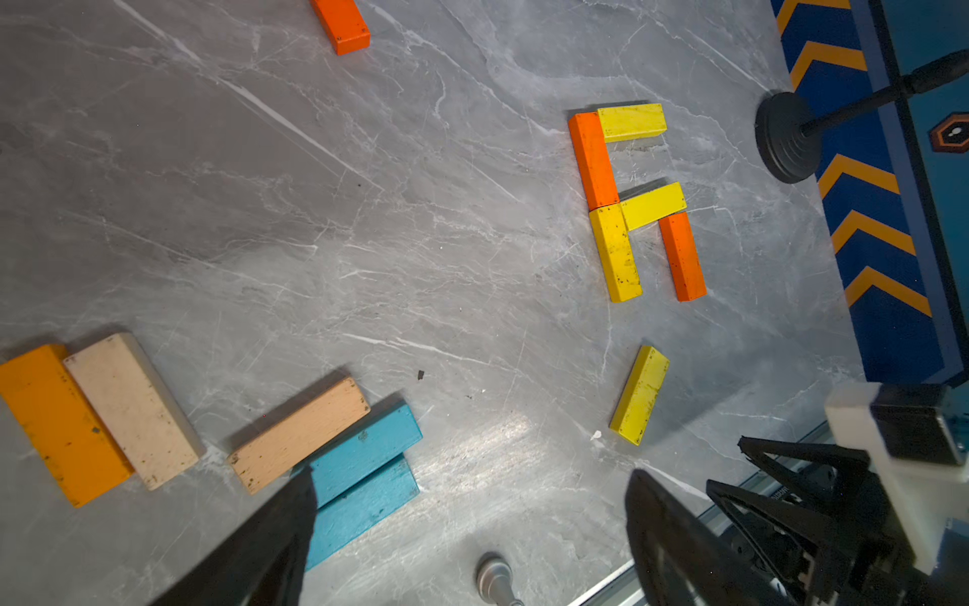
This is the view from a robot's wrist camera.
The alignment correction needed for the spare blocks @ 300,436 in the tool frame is 0.120 metres to the left and 0.098 metres down.
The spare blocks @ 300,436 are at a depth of 0.235 metres.
